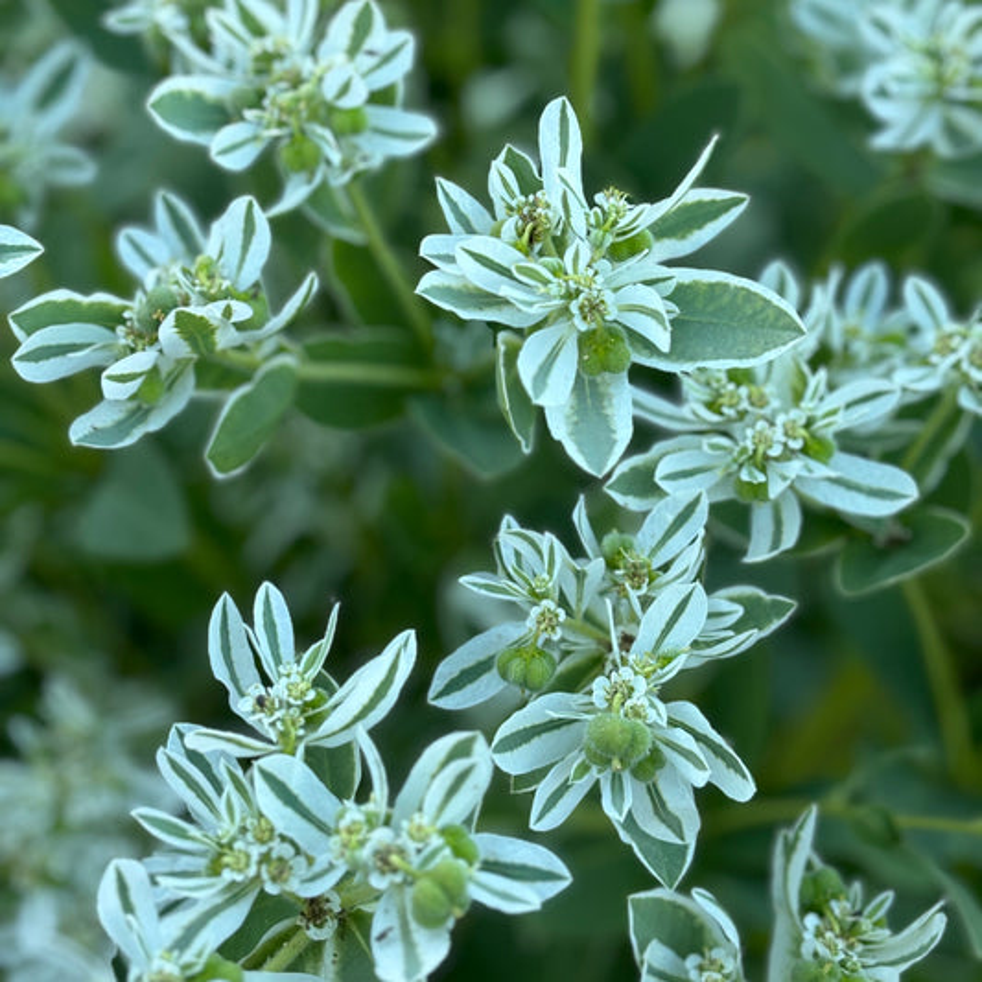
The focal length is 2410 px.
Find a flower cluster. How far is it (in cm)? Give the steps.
Position in the image: (314, 824)
Edges: (137, 817), (564, 868)
Size in the image = sqrt((564 - 137)^2 + (868 - 817)^2) = 430 px
Physical size ≈ 4.3 cm
Distance from the camera = focal length * physical size / size in the image = 2410 * 4.3 / 430 = 24.1 cm
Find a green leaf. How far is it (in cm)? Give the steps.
Position in the image: (726, 323)
Edges: (673, 321), (804, 328)
Size in the image = sqrt((804 - 673)^2 + (328 - 321)^2) = 131 px
Physical size ≈ 1.4 cm
Distance from the camera = focal length * physical size / size in the image = 2410 * 1.4 / 131 = 25.8 cm
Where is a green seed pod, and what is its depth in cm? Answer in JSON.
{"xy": [616, 741], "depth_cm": 24.1}
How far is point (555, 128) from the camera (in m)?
0.25
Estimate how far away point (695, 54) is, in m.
0.36
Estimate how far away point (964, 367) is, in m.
0.28
